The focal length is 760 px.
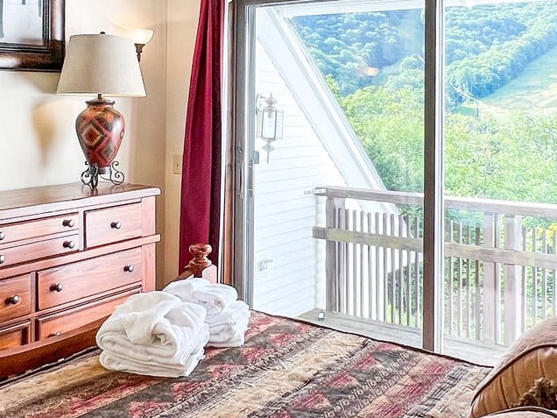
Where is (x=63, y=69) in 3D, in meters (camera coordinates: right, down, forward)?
(-1.00, -0.65, 3.47)

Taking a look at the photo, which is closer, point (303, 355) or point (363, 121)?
point (303, 355)

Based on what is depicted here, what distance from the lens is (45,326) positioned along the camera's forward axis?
3.09 metres

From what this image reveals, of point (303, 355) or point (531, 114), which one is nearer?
point (303, 355)

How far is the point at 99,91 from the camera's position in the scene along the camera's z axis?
338cm

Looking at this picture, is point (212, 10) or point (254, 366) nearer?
point (254, 366)

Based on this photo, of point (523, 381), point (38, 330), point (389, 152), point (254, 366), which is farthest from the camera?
point (389, 152)

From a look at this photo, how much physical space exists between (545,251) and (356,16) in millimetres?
1457

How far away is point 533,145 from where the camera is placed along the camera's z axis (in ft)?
11.4

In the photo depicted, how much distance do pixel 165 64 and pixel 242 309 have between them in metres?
2.27

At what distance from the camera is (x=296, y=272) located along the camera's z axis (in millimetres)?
4216

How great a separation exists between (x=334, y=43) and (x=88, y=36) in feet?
4.12

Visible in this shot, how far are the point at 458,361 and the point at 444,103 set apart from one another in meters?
1.59

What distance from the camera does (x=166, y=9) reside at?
4316 millimetres

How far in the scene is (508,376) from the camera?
1662 millimetres

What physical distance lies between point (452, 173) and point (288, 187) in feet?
3.15

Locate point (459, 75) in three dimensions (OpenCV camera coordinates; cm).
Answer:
(83, -61, 354)

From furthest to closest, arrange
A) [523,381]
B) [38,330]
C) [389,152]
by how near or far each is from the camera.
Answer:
[389,152] → [38,330] → [523,381]

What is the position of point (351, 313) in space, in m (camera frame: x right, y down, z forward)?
(0.39, 0.56, 4.08)

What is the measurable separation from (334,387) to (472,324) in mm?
1896

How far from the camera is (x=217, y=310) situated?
235 centimetres

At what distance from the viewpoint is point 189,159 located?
409cm

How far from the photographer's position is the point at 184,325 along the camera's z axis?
216cm
